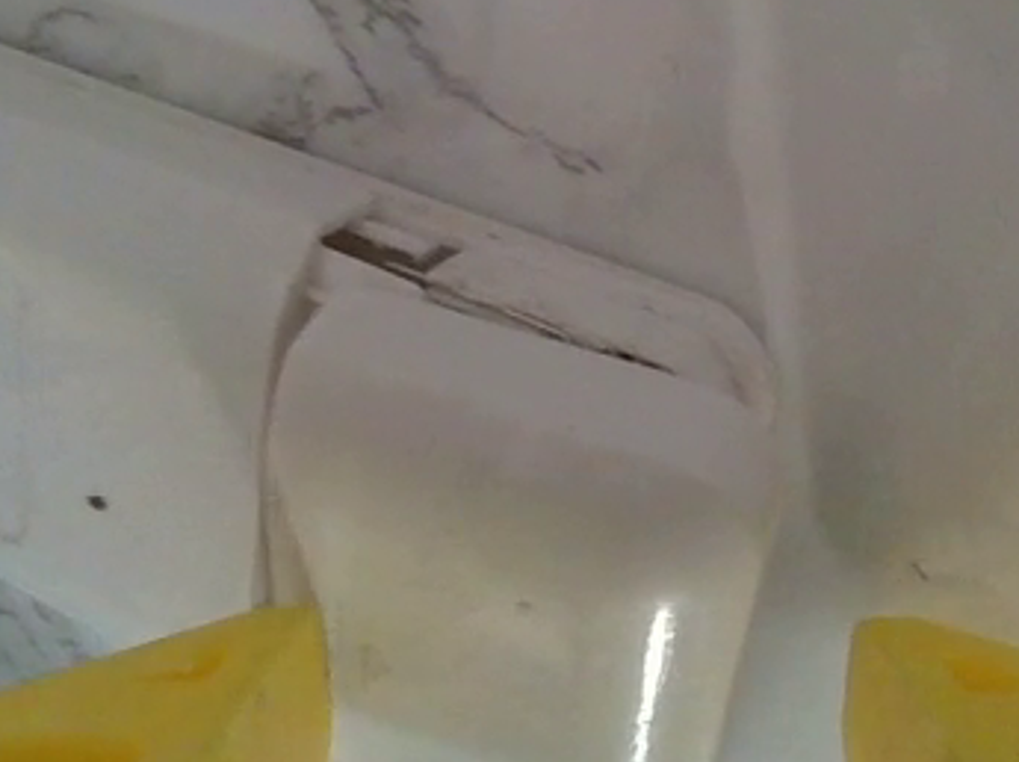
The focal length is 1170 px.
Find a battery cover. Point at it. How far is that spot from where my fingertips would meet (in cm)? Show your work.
Where the fingertips would meet: pixel (588, 671), depth ~ 9.3 cm
Battery cover: pixel (524, 627), depth ~ 8.6 cm
Ahead = object depth - fingertip depth = 8.6 - 9.3 = -0.7 cm
Right of the fingertips ~ -0.5 cm
Down from the fingertips ~ -0.6 cm
Straight-line distance = sqrt(ahead**2 + right**2 + down**2) = sqrt((-0.7)**2 + (-0.5)**2 + (-0.6)**2) = 1.0 cm
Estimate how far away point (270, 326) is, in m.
0.093
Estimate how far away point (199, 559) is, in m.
0.102
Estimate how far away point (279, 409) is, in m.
0.091
